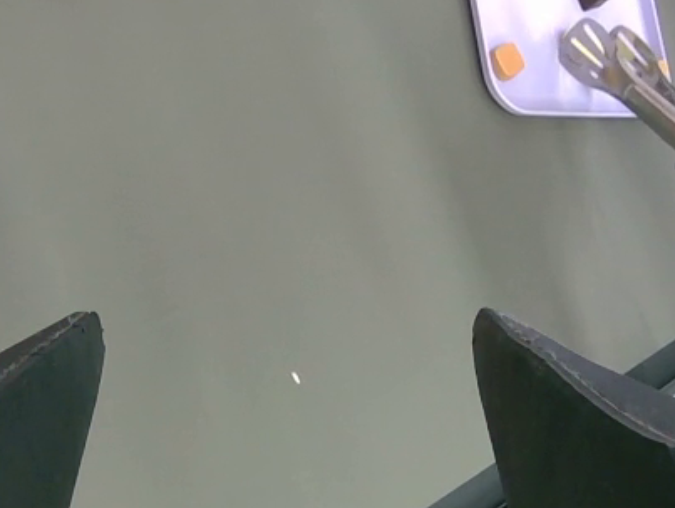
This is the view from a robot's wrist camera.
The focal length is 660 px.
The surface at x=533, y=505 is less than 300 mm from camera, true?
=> Yes.
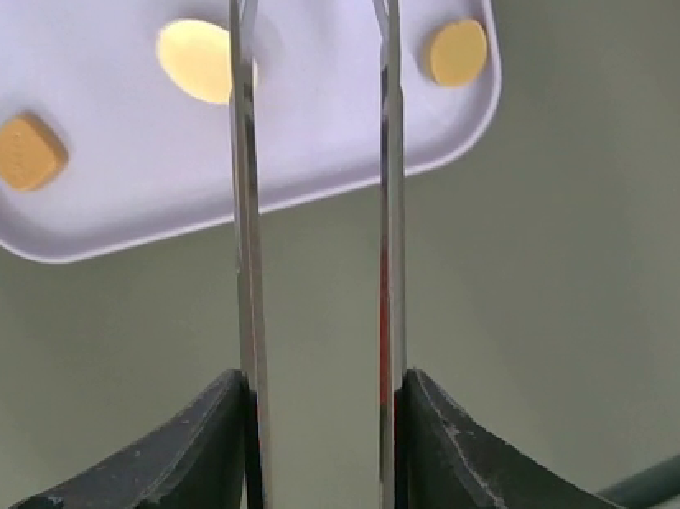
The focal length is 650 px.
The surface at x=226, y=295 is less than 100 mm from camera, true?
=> No.
